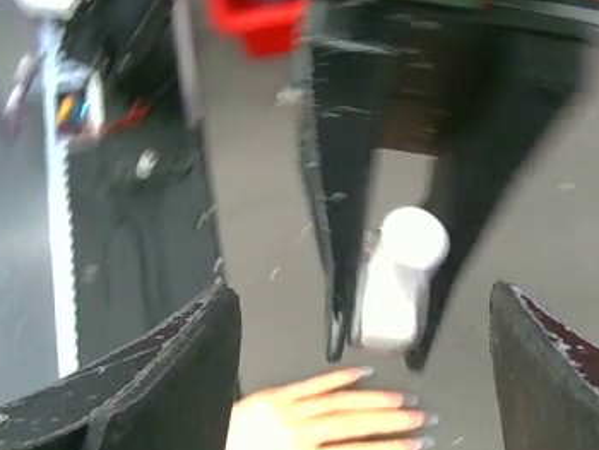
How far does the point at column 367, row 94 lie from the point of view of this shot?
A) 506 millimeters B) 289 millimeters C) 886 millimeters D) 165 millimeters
D

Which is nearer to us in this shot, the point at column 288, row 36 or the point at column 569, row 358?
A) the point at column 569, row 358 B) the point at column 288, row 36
A

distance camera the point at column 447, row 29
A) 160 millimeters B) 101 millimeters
A

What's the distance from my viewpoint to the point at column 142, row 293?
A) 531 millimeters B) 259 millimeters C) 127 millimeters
A

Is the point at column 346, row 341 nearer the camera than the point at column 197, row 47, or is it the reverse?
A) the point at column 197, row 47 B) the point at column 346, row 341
B

